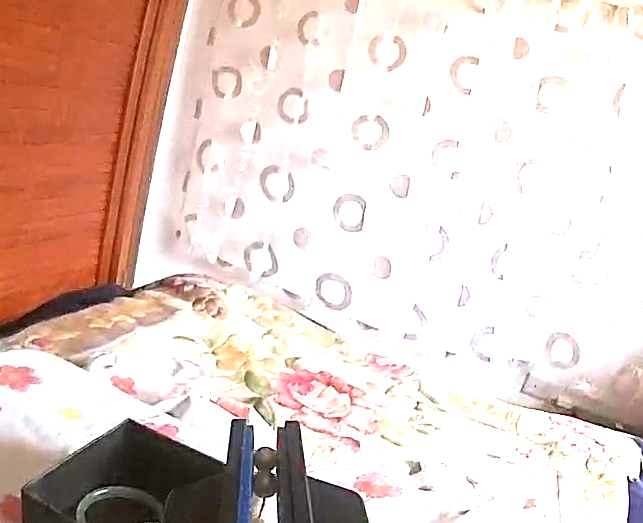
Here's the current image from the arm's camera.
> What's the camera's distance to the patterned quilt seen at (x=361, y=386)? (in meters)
1.35 m
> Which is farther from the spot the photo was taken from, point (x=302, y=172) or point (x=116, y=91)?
point (x=302, y=172)
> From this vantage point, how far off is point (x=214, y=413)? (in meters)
0.90 m
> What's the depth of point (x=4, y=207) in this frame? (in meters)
1.07 m
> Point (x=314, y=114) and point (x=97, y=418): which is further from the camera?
point (x=314, y=114)
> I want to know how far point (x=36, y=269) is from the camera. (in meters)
1.23 m
